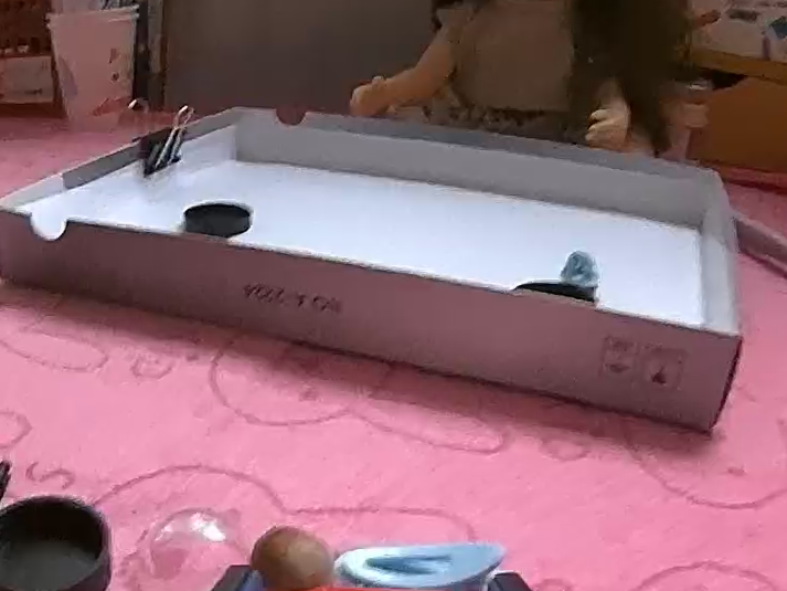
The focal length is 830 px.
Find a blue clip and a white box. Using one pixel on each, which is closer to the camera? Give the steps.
Blue clip: pixel (458, 571), depth: about 18.0 cm
White box: pixel (391, 242), depth: about 39.1 cm
Depths: 18.0 < 39.1
Answer: blue clip
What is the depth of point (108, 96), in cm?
61.6
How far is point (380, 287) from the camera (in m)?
0.275
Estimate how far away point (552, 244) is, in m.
0.398
